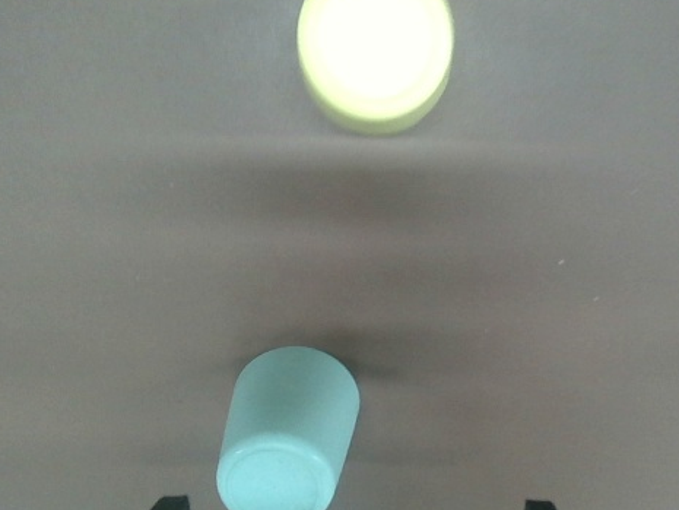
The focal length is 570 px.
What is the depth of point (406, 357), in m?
0.337
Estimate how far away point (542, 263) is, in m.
0.320
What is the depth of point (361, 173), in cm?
29.9
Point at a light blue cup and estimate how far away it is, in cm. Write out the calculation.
Pixel: (295, 401)
Edges: (227, 424), (346, 453)
Apparent size = sqrt((346 - 227)^2 + (453 - 424)^2) = 122 px
True size ≈ 6.2 cm
Distance from the camera = focal length * true size / apparent size = 570 * 6.2 / 122 = 29.0 cm
